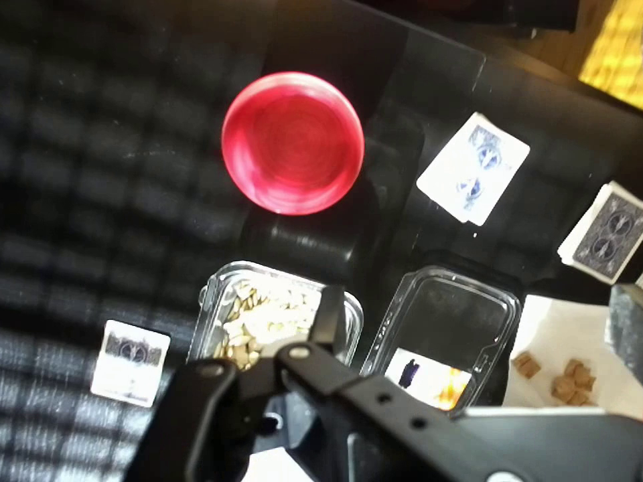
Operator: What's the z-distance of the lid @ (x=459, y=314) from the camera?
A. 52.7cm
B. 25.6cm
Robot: A
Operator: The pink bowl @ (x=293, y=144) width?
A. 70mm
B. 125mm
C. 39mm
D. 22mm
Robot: B
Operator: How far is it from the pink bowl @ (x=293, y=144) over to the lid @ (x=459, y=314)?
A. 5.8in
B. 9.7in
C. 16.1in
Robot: B
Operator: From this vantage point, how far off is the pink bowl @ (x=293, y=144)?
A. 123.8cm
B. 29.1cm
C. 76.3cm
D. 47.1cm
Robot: D
